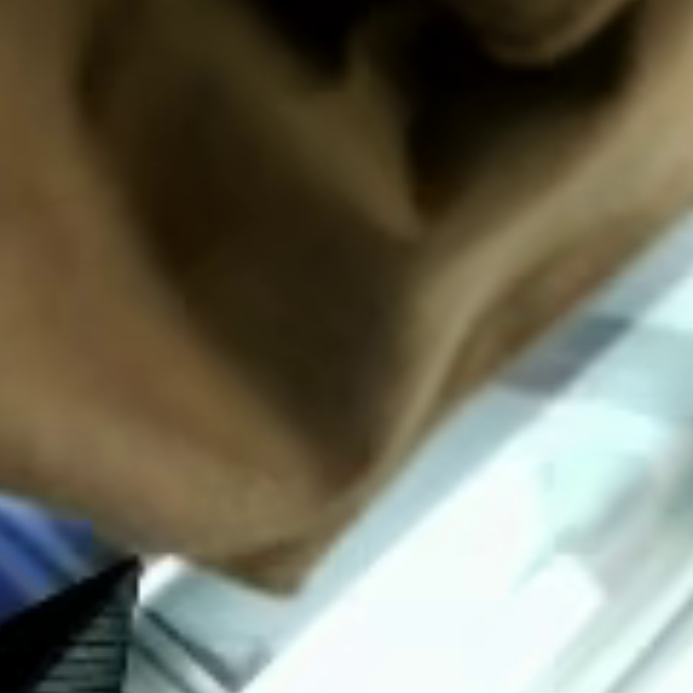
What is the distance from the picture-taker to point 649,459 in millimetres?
322

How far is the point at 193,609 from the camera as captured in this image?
234mm

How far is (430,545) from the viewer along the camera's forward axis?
27.4 centimetres

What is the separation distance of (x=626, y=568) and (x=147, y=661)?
14.4 centimetres

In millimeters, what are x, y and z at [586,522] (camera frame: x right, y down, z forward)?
(54, 40, 312)

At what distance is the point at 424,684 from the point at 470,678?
0.02m

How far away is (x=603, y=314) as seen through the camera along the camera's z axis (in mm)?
287

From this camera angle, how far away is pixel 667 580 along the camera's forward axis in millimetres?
350

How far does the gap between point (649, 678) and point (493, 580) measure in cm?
9.2

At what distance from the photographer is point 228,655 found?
24.5 cm

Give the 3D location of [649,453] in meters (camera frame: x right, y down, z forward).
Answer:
(0.071, 0.025, 0.320)

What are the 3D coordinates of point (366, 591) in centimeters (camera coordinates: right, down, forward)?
(0.4, 4.7, 26.5)

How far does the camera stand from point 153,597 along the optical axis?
0.23m

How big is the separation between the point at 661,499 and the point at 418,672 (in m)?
0.08

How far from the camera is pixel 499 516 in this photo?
287mm

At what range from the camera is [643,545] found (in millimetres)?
335
